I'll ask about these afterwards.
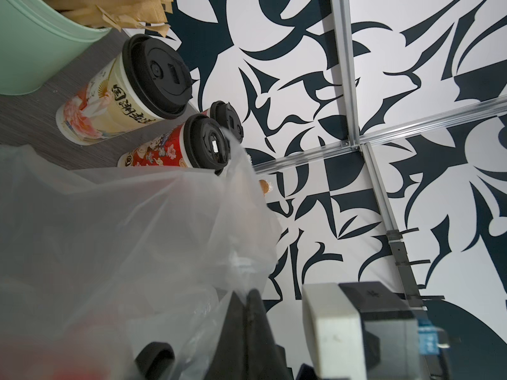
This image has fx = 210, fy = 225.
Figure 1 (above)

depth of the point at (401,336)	9.9 centimetres.
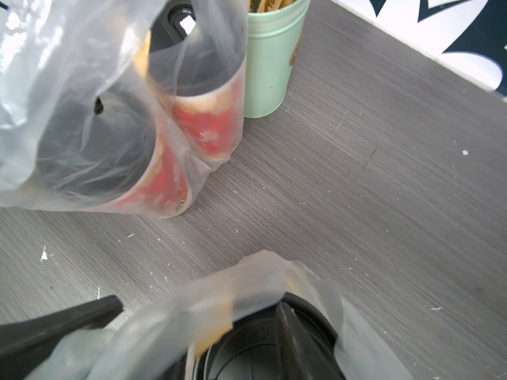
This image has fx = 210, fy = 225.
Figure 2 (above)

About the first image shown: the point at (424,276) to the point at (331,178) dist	37.7 centimetres.
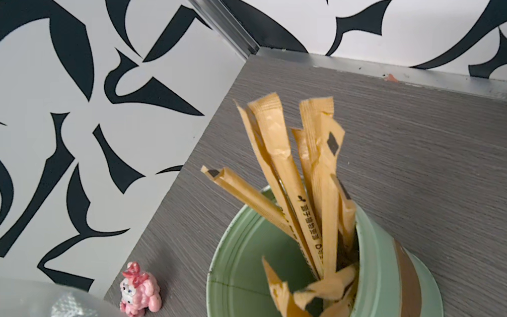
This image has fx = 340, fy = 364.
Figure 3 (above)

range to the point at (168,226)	55.2 centimetres.
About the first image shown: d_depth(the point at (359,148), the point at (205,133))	51.8 centimetres.
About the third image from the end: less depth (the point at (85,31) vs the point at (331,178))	The point at (85,31).
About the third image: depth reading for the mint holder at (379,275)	16.4 centimetres.
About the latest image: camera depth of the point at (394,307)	17.8 centimetres.
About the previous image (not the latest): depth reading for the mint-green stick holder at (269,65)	24.3 centimetres.
